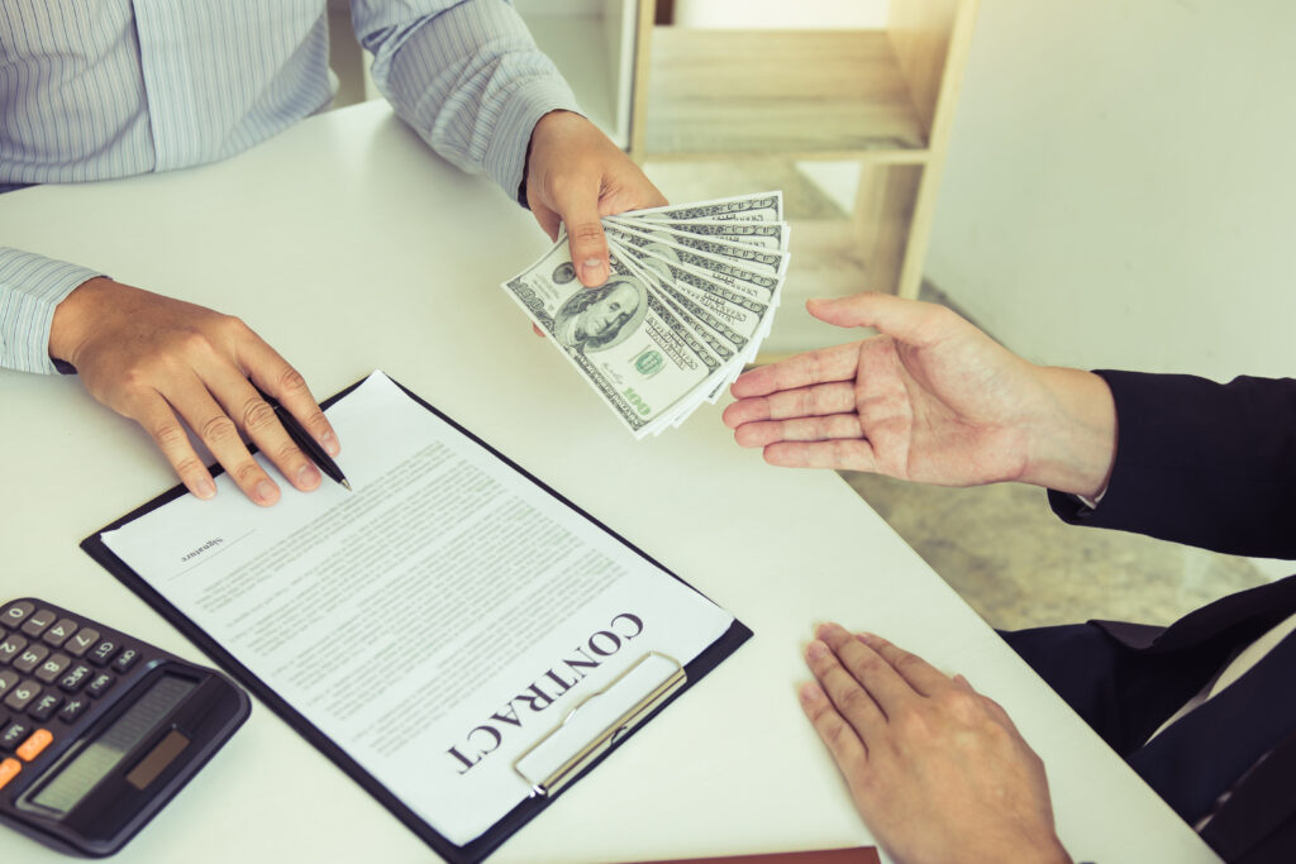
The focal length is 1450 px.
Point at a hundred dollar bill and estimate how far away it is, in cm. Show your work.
Pixel: (616, 337)
Endpoints: (529, 267), (690, 396)
Apparent size = √((690 − 529)² + (396 − 267)²) = 206 px
Real size ≈ 13.4 cm
Depth = focal length × real size / apparent size = 1450 × 13.4 / 206 = 94.3 cm
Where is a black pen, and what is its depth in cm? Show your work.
Pixel: (306, 440)
Endpoints: (255, 385), (349, 490)
Apparent size = √((349 − 255)² + (490 − 385)²) = 141 px
Real size ≈ 8.5 cm
Depth = focal length × real size / apparent size = 1450 × 8.5 / 141 = 87.4 cm
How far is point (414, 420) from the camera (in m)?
0.906
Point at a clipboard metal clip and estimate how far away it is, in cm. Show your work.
Pixel: (604, 733)
Endpoints: (527, 783), (679, 660)
Apparent size = √((679 − 527)² + (783 − 660)²) = 196 px
Real size ≈ 10.1 cm
Depth = focal length × real size / apparent size = 1450 × 10.1 / 196 = 74.7 cm
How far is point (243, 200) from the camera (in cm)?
108.4
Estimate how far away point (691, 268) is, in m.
0.973
